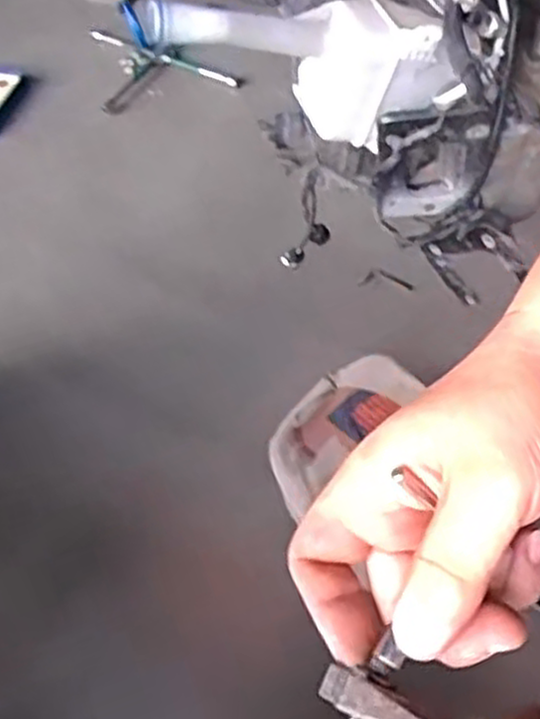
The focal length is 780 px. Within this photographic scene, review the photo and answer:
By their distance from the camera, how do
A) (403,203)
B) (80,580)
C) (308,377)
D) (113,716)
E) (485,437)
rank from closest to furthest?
1. (485,437)
2. (403,203)
3. (113,716)
4. (80,580)
5. (308,377)

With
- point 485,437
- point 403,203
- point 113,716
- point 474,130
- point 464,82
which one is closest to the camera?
point 485,437

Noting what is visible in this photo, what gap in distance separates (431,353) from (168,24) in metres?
0.991

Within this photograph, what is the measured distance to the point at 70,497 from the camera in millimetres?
1571

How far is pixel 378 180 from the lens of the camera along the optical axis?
1.023 m

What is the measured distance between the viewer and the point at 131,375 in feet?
5.282

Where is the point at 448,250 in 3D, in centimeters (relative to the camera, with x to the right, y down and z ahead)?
(26.6, -16.3, 113.0)

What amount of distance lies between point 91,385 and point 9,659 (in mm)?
498

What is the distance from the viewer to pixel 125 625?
148.1cm

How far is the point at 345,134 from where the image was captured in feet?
3.281

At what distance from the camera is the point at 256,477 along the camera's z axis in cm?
161.7

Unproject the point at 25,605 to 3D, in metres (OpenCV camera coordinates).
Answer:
(-0.425, 0.434, 1.486)

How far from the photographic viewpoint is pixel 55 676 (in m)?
1.416

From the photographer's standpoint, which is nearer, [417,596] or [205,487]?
[417,596]

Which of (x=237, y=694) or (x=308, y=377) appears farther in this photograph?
(x=308, y=377)

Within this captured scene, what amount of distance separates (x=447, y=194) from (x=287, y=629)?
35.26 inches

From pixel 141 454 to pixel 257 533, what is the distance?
0.277m

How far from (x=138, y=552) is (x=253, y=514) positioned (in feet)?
0.746

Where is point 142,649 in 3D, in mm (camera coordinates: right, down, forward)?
(-217, 511, 1457)

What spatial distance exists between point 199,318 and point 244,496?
0.373 m

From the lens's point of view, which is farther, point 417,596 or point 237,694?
point 237,694

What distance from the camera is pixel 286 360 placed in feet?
5.478

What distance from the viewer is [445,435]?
0.272 meters
